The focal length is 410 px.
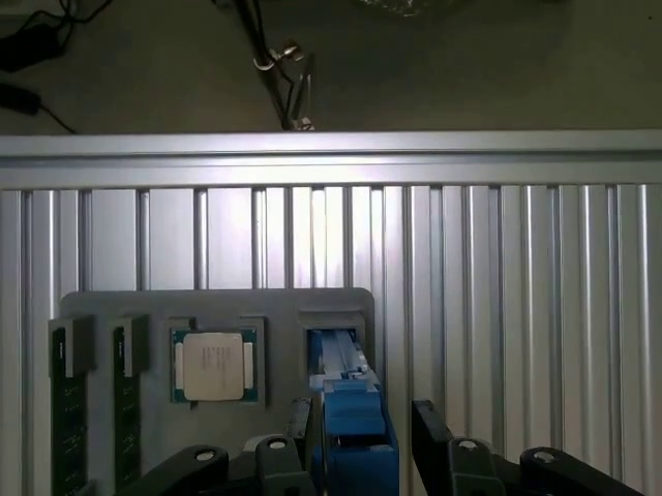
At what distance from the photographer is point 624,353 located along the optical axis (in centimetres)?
27.4

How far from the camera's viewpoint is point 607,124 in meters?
1.108

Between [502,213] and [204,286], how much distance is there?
20.8 centimetres

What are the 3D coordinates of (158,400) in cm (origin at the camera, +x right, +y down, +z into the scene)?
(-11.1, 9.6, 26.2)

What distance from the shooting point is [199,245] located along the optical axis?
0.903 ft

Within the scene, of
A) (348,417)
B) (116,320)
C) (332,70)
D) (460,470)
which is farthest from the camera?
(332,70)

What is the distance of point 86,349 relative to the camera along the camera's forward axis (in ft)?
0.827

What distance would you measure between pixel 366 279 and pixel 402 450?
0.117m

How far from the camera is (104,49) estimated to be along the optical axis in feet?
3.650

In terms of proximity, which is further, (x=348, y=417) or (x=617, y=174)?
(x=617, y=174)

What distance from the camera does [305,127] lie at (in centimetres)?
73.9

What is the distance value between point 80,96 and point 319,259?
116.0 cm

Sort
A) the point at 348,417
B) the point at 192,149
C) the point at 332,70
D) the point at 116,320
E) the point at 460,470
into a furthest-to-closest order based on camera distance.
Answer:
1. the point at 332,70
2. the point at 192,149
3. the point at 116,320
4. the point at 348,417
5. the point at 460,470

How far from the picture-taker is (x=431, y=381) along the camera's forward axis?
27.2 cm

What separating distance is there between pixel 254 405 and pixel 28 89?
1.277 metres

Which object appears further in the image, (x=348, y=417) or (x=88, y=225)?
(x=88, y=225)

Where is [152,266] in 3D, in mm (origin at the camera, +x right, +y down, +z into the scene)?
(-120, 9, 273)

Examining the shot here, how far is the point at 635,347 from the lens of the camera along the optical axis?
0.898 feet

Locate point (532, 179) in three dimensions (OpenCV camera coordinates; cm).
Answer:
(13.7, -5.0, 27.5)

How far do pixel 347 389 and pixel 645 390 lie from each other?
26.5 cm

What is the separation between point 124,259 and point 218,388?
0.354ft

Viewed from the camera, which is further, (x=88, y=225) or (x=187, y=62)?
(x=187, y=62)

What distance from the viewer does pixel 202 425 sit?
26.2 centimetres
